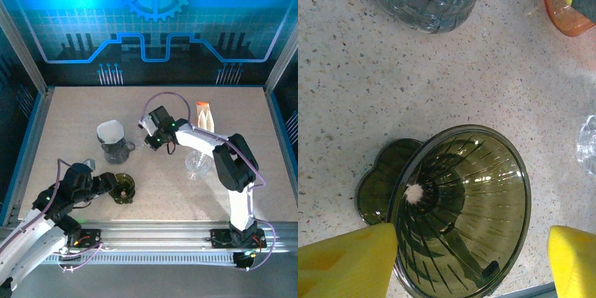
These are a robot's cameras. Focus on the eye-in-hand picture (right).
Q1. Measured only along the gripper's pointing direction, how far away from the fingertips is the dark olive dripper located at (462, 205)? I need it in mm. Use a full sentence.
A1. Moving straight along its axis, the tool tip reaches the level of the dark olive dripper located at (462, 205) after 86 millimetres.

